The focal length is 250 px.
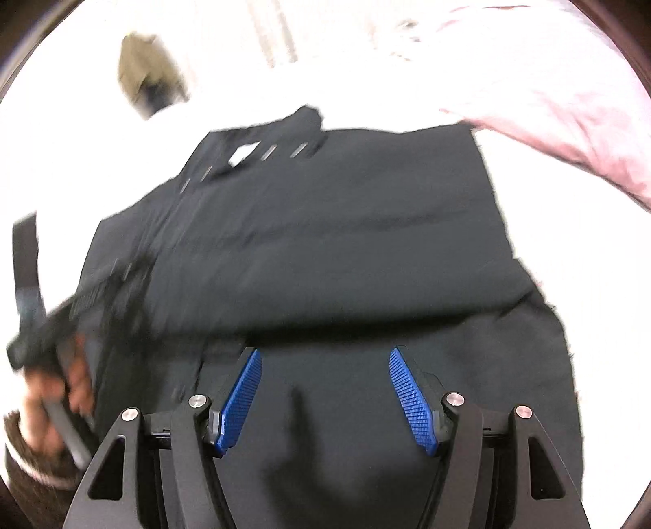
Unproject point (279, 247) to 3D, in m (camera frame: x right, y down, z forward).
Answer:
(-0.032, -0.023, 0.165)

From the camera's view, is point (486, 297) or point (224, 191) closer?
point (486, 297)

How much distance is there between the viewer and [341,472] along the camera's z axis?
0.11 m

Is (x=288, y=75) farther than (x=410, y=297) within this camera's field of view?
Yes

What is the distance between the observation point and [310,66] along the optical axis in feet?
2.39

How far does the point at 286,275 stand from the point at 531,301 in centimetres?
17.2

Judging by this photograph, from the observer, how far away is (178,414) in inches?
2.45

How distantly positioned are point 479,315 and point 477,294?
0.53 inches

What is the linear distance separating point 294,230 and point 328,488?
0.17 metres

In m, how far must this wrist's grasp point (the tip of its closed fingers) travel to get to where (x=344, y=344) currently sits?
0.02

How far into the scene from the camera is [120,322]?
7.47 inches

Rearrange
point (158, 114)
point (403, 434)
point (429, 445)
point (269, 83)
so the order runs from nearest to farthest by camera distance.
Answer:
point (429, 445)
point (403, 434)
point (269, 83)
point (158, 114)

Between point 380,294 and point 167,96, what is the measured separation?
2.32 metres

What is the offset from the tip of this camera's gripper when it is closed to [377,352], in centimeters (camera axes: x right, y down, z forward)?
(2.9, 0.7, 1.5)

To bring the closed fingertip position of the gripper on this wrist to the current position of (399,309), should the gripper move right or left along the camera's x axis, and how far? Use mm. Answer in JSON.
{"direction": "right", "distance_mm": 40}

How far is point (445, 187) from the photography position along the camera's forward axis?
174mm

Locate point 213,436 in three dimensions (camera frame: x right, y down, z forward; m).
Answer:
(-0.034, 0.047, 0.059)

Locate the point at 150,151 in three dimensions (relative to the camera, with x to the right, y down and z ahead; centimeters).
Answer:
(-55.6, -40.9, 55.6)

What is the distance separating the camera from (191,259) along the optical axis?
0.18 meters

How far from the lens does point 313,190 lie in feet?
0.65

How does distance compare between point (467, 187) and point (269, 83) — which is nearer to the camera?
point (467, 187)

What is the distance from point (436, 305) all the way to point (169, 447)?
146 mm

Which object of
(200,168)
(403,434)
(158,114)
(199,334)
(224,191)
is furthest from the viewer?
(158,114)

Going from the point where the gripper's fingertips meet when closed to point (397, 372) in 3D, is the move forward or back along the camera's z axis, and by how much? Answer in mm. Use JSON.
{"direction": "back", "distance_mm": 26}

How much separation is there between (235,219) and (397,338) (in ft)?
0.53

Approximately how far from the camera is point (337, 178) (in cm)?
20.2

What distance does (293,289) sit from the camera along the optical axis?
14.4 cm
